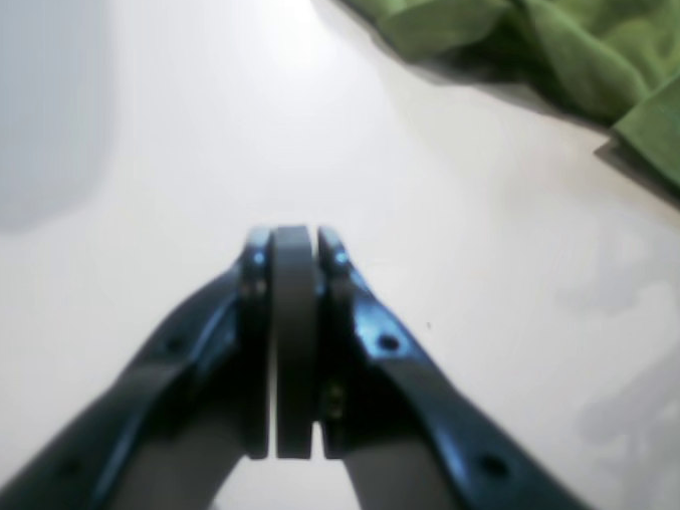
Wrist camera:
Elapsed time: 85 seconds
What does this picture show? A dark gripper is pointed at a mostly bare white surface, with a piece of green cloth in the upper right corner.
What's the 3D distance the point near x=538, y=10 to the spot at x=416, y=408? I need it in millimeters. ~285 mm
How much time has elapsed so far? 85 seconds have elapsed.
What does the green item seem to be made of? Soft fabric
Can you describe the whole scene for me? A blurry black gripper reaches up from the bottom of the view over a smooth white surface. A folded or crumpled green cloth lies in the upper right, partly out of view. Soft shadows fall on the surface at the left and right, and the rest of it is nearly empty.
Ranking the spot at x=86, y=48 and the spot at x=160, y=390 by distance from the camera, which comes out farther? the spot at x=86, y=48
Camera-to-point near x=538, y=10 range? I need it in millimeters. ~298 mm
